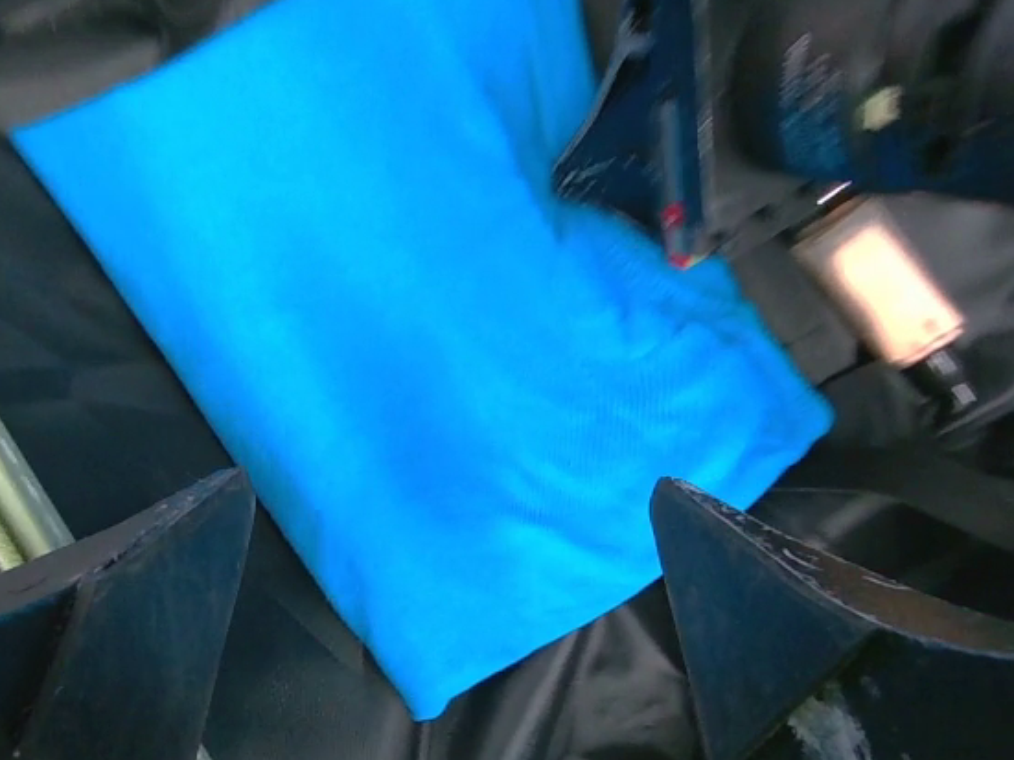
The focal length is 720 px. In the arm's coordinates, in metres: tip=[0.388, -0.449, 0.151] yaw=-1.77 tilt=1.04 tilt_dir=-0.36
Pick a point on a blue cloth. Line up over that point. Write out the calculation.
Blue cloth: at (455, 372)
Going straight down, the gripper lands at: (385, 497)
Error right in the picture ≈ 0.023 m
Error up in the picture ≈ 0.042 m
Picture right, in the arm's axes = (cos(yaw), sin(yaw)) = (cos(-1.77), sin(-1.77)) = (-0.198, -0.980)
Picture up, in the arm's axes = (-sin(yaw), cos(yaw)) = (0.980, -0.198)
Move = error right × picture right + error up × picture up = 0.023 × (-0.198, -0.980) + 0.042 × (0.980, -0.198) = (0.037, -0.031) m
New position = tip + move = (0.388, -0.449) + (0.037, -0.031) = (0.425, -0.480) m
Length of the move = √(0.037² + (-0.031)²) = 0.048 m
Lined up before moving (within 0.02 m)? 0.048 ≥ 0.02, so no
